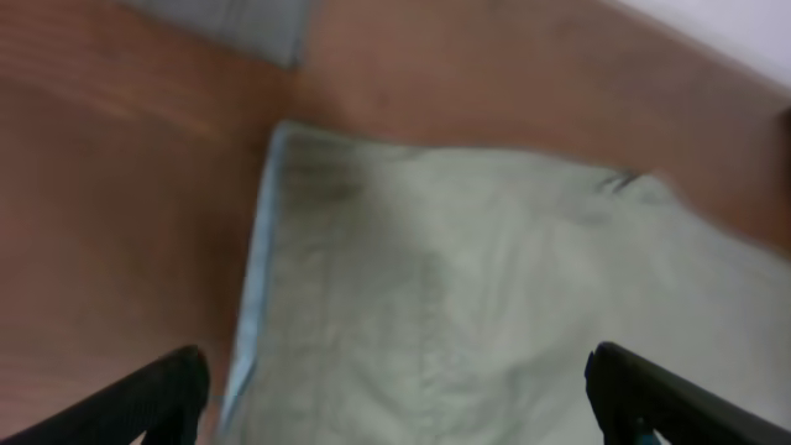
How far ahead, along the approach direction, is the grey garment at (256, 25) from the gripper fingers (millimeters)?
242 millimeters along the approach axis.

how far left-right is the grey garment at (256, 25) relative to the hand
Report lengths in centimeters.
Should be 10.0 centimeters to the left.

